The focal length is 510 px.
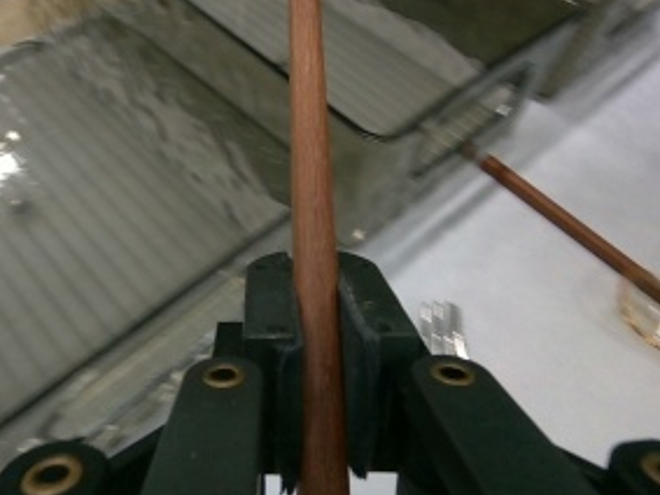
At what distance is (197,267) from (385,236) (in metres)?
0.096

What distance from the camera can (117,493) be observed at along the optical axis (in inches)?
2.25

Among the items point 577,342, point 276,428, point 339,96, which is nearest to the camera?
point 276,428

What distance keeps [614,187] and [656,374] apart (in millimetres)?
111

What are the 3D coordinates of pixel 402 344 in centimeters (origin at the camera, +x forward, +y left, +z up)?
(7.8, -1.1, -1.5)

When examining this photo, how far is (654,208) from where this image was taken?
0.979 ft

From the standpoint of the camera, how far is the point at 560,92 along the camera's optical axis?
13.51 inches

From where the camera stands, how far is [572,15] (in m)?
0.252

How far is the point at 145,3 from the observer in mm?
245

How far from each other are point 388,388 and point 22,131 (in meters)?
0.278

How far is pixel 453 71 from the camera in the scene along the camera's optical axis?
332 millimetres

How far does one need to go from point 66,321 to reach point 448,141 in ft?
0.625

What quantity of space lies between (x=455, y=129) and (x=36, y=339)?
0.208 metres

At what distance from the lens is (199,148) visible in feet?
0.834

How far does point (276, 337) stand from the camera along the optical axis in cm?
7.8

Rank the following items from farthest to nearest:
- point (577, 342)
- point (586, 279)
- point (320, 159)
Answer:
point (586, 279)
point (577, 342)
point (320, 159)

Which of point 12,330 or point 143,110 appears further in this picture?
point 143,110

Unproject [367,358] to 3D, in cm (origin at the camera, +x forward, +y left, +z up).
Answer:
(7.7, -0.5, -1.7)

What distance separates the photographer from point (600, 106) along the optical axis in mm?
346

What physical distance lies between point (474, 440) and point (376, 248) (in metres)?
0.199

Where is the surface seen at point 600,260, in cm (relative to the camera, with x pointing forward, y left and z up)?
(27.2, -13.4, -0.7)

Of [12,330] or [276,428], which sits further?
[12,330]

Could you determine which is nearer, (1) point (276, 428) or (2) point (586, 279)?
(1) point (276, 428)
